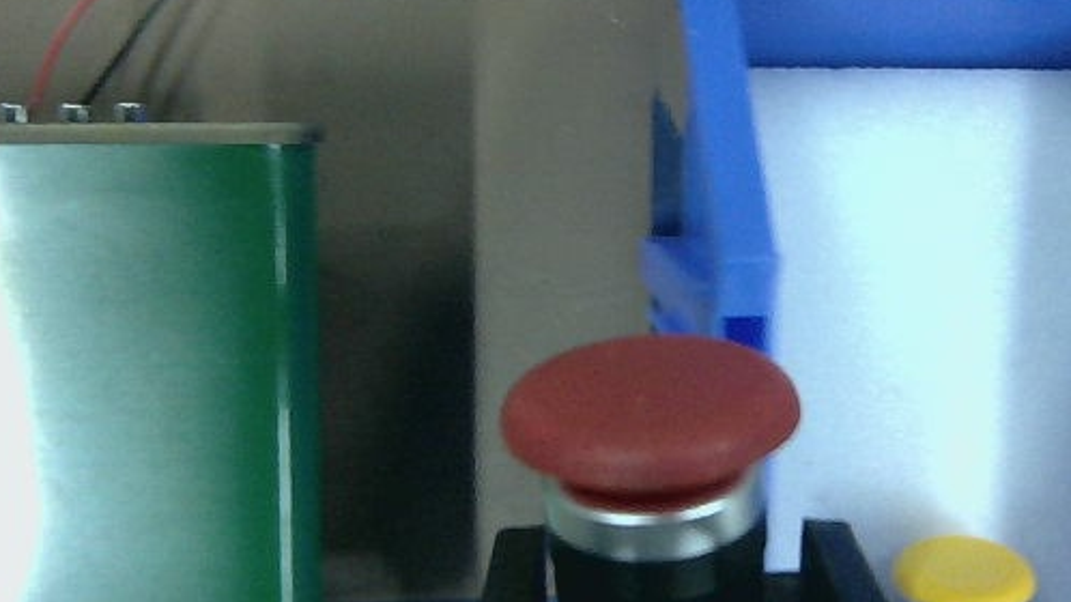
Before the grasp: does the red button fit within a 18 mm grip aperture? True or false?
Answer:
false
